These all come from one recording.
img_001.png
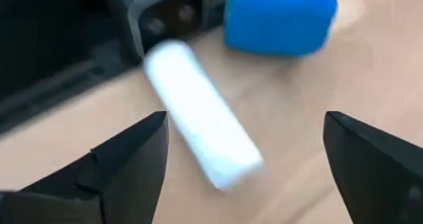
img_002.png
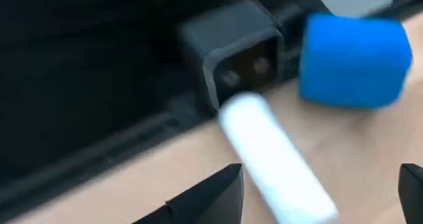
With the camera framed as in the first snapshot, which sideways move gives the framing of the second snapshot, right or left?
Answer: Left
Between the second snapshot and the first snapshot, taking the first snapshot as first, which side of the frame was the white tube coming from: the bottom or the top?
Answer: The top
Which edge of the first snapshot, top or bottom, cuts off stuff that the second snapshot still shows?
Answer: Top
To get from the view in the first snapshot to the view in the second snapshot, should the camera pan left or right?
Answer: Left
